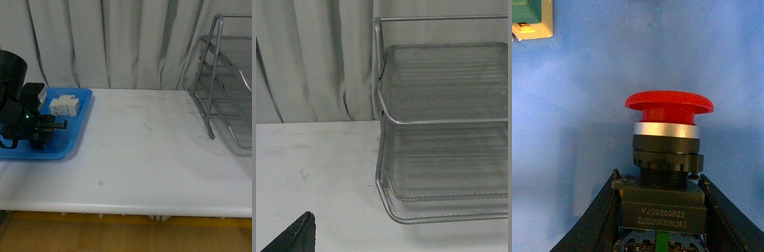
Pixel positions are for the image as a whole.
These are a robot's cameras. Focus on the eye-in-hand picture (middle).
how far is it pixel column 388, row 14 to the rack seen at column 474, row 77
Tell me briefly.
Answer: Around 25.2 cm, point to point.
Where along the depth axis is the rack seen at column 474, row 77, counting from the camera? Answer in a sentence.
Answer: The rack seen at column 474, row 77 sits about 71.1 cm away.
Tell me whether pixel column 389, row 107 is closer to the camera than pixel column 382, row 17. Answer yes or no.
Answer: yes
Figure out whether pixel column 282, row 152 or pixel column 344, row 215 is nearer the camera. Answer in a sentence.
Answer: It looks like pixel column 344, row 215 is nearer.
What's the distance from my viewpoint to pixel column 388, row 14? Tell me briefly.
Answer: Looks like 63.2 cm.
